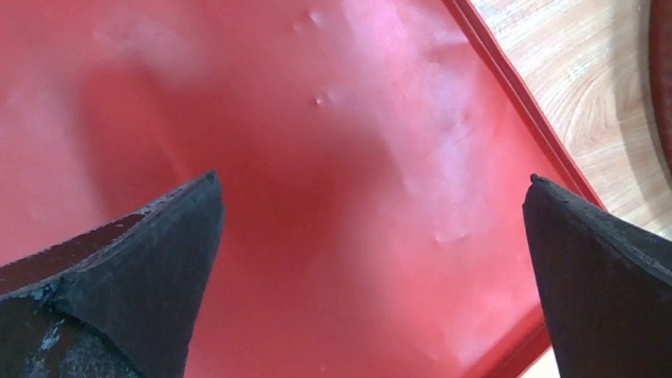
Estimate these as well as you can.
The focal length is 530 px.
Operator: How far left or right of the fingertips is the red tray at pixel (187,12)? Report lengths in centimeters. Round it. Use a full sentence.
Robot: The off-center distance of the red tray at pixel (187,12) from the gripper centerline is 6 cm left.
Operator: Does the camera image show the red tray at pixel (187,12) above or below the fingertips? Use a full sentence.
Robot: The red tray at pixel (187,12) appears above the fingertips in the camera image.
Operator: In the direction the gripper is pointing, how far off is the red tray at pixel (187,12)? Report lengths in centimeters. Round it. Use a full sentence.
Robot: The axial distance from the jaws to the red tray at pixel (187,12) is 6 cm.
